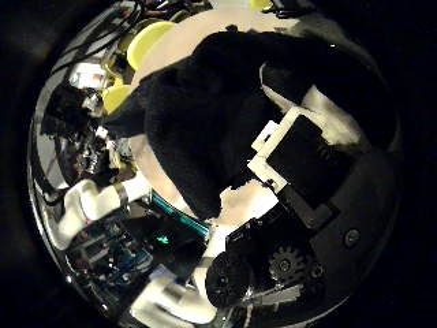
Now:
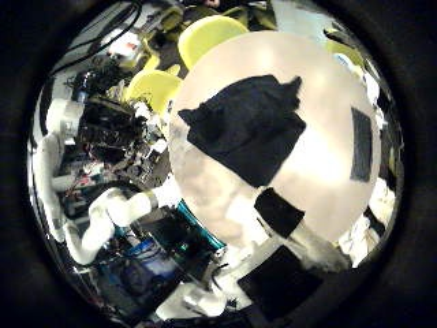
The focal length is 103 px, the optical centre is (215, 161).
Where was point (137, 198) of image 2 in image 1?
[107, 191]
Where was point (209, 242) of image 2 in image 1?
[192, 228]
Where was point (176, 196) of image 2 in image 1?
[145, 186]
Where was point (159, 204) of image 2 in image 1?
[128, 194]
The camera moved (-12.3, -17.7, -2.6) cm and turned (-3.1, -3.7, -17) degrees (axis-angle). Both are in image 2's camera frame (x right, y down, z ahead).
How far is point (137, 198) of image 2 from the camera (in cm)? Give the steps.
Same point in image 1: (107, 191)
Lens distortion: too large to triangulate
Depth by eye: about 33.4 cm
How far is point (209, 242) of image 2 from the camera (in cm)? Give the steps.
Same point in image 1: (192, 228)
Lens distortion: too large to triangulate
Depth by eye: about 44.7 cm
